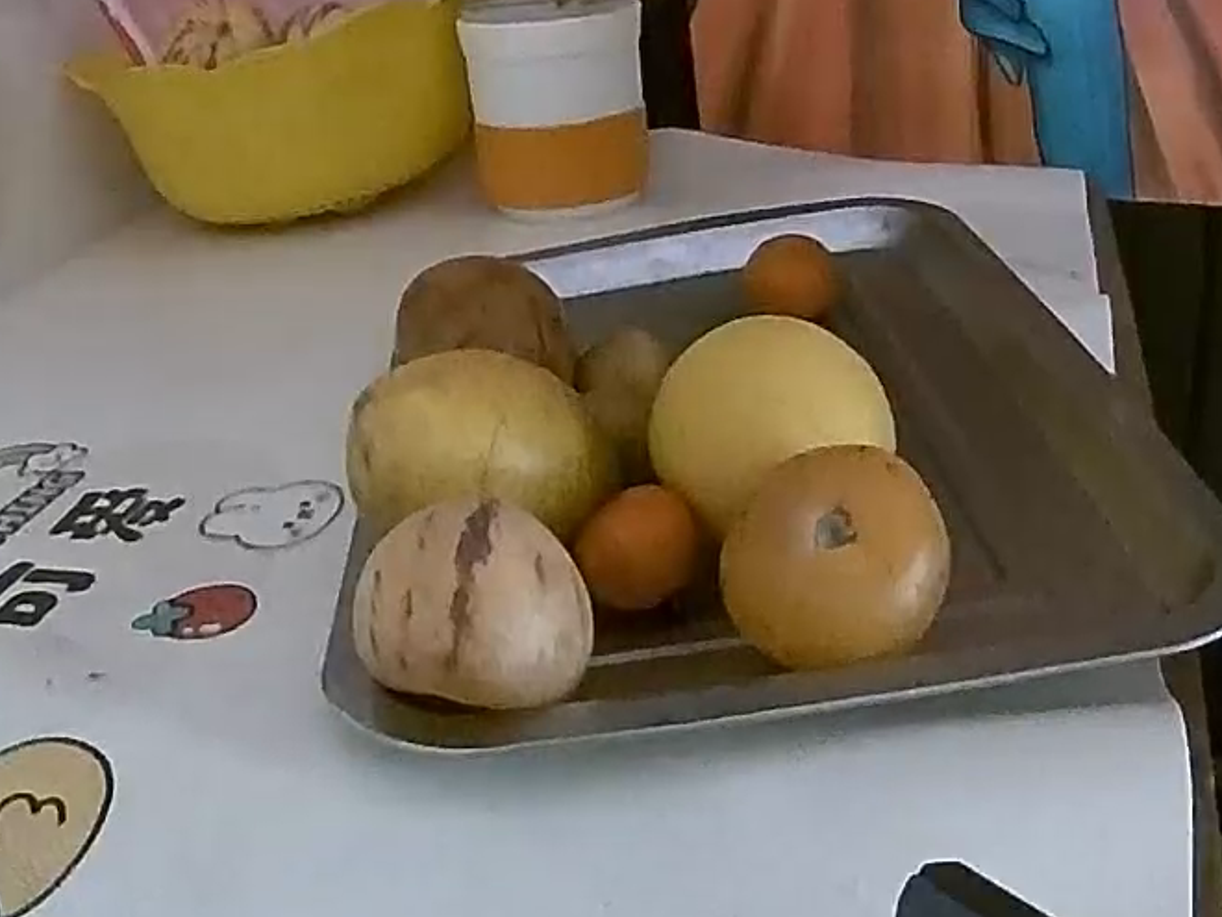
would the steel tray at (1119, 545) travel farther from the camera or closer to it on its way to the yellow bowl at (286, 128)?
farther
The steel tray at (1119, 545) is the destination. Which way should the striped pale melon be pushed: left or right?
right
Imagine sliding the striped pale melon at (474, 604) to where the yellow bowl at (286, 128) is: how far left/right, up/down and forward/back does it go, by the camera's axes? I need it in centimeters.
left 7.7 centimetres; up 19.7 centimetres; forward 33.5 centimetres
